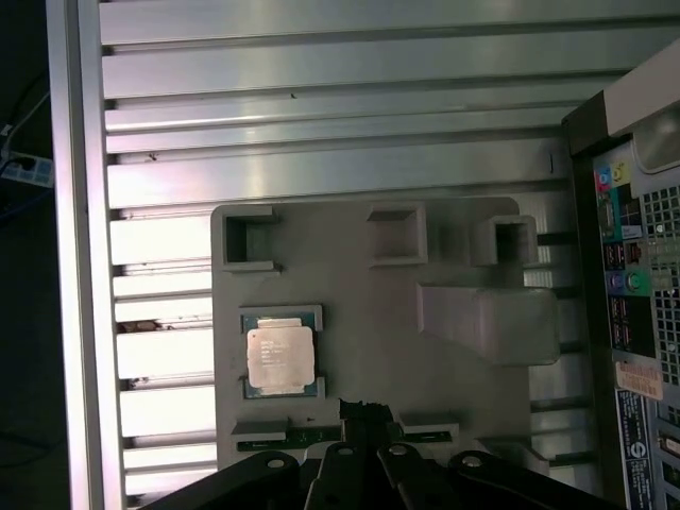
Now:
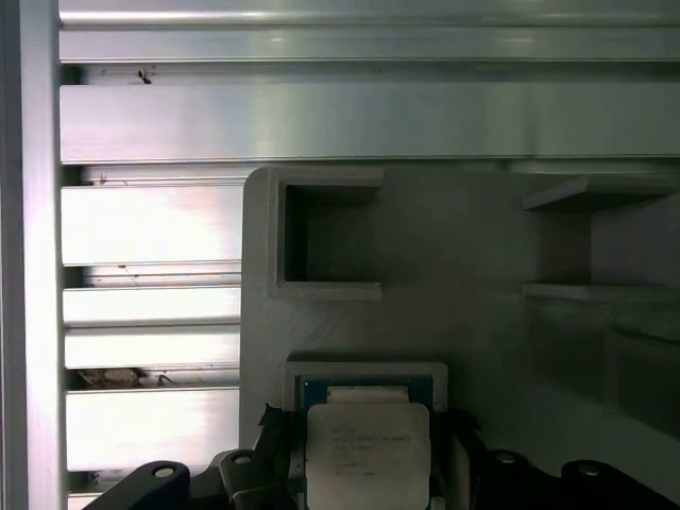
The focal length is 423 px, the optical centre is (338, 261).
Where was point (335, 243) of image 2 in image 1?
[261, 244]
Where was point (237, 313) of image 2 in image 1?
[210, 286]
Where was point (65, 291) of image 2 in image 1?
[114, 279]
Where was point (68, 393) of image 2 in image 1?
[117, 335]
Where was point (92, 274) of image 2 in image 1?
[128, 269]
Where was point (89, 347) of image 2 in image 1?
[128, 309]
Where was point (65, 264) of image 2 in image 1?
[113, 264]
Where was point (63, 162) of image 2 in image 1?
[110, 207]
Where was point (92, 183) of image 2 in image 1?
[126, 218]
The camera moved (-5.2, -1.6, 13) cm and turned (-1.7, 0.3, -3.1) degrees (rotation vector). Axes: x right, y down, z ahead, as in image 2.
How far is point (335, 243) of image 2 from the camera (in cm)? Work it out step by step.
Same point in image 1: (261, 244)
Lens distortion: small
Corrected for the turn = (261, 244) rotated by (1.7, -0.3, 3.1) degrees = (260, 227)
Parallax in x = 260 - 335 = -75 px
Pixels from centre = 260 - 338 = -78 px
Depth = (focal length * move right - pixels from centre * move ahead) / parallax = (423 * (-5.2) - (-78) * 13) / (-75) = (-2199.6 - (-1014)) / (-75) = -1185.6 / (-75) = 15.8 cm
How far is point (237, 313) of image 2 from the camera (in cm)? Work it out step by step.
Same point in image 1: (210, 286)
Lens distortion: small
Corrected for the turn = (210, 286) rotated by (1.7, -0.3, 3.1) degrees = (207, 266)
Parallax in y = 266 - 313 = -47 px
Pixels from centre = 266 - 261 = 5 px
Depth = (focal length * move down - pixels from centre * move ahead) / parallax = (423 * (-1.6) - 5 * 13) / (-47) = (-676.8 - 65) / (-47) = -741.8 / (-47) = 15.8 cm
